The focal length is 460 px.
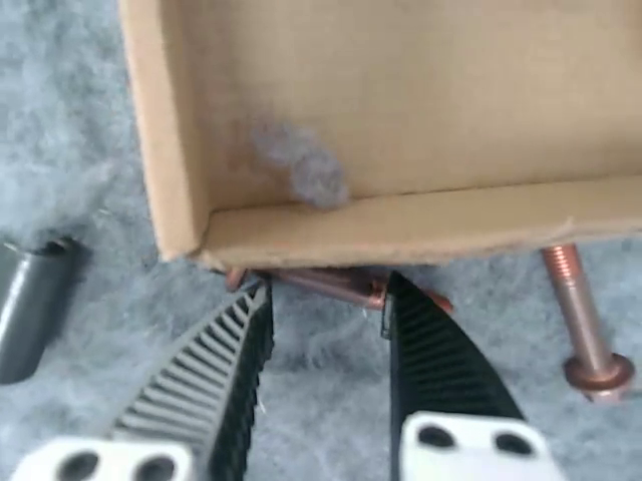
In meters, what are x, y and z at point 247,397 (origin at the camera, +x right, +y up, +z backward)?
(-0.014, -0.034, -0.099)

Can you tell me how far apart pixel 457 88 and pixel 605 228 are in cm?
4.9

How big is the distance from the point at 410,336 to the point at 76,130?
0.092 metres

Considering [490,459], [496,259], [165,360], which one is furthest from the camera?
[496,259]

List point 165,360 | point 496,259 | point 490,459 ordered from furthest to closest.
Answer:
point 496,259 → point 165,360 → point 490,459

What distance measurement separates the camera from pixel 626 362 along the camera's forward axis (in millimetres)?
144

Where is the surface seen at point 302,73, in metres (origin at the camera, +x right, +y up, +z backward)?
(-0.003, 0.041, -0.113)

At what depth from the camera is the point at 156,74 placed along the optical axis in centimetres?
7.4

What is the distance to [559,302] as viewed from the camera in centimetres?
14.1

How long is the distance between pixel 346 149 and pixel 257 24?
37 mm

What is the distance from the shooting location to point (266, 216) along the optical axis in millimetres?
112

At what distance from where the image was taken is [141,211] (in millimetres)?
116

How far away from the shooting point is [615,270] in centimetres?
14.5

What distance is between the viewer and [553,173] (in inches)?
5.06

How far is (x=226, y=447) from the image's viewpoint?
8.4cm

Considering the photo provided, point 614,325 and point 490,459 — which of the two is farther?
point 614,325

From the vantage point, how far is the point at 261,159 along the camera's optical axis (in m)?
0.118

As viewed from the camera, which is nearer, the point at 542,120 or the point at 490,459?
the point at 490,459

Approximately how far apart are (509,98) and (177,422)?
0.111 meters

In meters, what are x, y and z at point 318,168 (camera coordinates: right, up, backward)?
(0.002, 0.018, -0.116)

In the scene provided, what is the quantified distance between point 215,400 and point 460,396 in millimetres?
46

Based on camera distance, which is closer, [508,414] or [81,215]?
[508,414]
